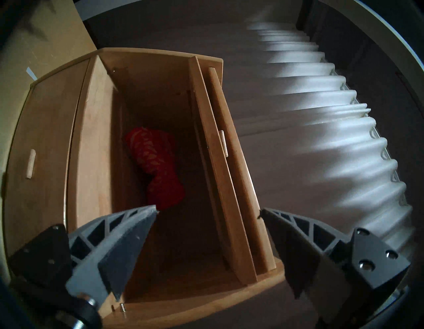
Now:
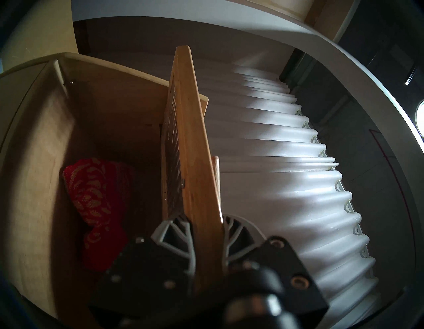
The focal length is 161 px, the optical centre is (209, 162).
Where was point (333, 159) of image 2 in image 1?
[365, 105]
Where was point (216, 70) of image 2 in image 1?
[228, 32]
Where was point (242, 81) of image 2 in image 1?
[257, 37]
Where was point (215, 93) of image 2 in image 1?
[231, 53]
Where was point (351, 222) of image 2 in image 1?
[388, 169]
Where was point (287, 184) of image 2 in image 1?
[319, 136]
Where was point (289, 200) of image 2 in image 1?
[323, 152]
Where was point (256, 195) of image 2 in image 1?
[288, 151]
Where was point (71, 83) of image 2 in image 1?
[113, 71]
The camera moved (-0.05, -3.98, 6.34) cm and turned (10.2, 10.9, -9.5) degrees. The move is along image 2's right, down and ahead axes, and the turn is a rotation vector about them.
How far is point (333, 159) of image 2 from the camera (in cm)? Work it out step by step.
Same point in image 1: (365, 105)
Lens distortion: too large to triangulate
Estimated depth: about 177.4 cm
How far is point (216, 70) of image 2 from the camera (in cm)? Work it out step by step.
Same point in image 1: (228, 32)
Lens distortion: too large to triangulate
Estimated depth: about 224.3 cm
